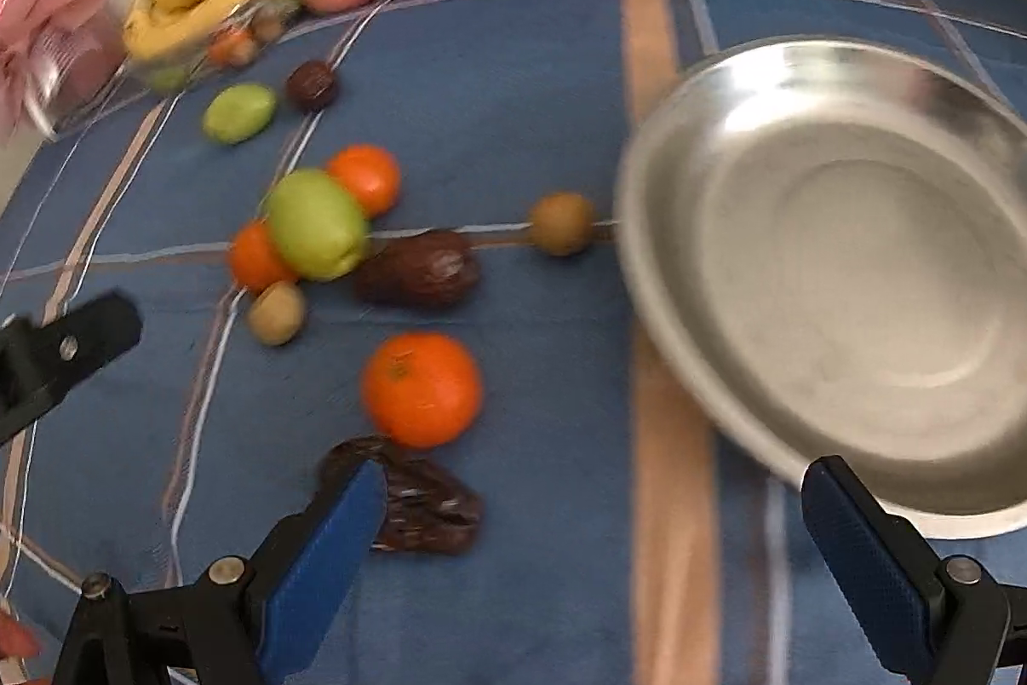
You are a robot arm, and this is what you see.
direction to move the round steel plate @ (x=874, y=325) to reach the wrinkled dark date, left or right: left
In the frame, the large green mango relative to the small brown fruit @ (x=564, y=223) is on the left.
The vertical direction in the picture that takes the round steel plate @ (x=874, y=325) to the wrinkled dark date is down.
